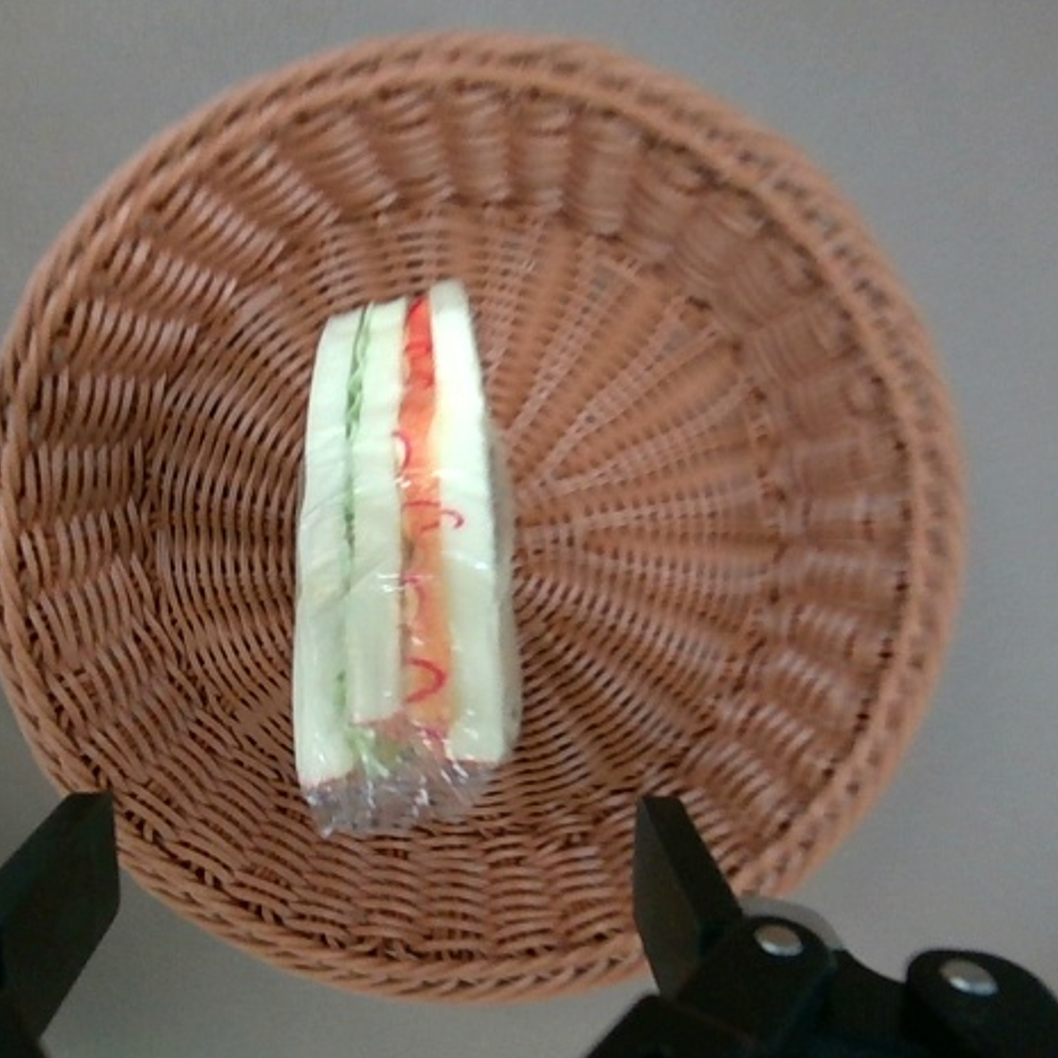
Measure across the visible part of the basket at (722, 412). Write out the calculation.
Physical size ≈ 29.5 cm
Opposite edges: (34, 753), (894, 278)
Apparent size = √((894 − 34)² + (753 − 278)²) = 982 px
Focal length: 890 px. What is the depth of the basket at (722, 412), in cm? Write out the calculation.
Distance = focal length × physical size / apparent size = 890 × 29.5 / 982 = 26.7 cm
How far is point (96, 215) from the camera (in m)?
0.251
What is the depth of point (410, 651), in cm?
20.3
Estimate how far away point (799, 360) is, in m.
0.268
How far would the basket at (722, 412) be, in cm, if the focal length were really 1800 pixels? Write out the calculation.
Distance = focal length × physical size / apparent size = 1800 × 29.5 / 982 = 54.1 cm
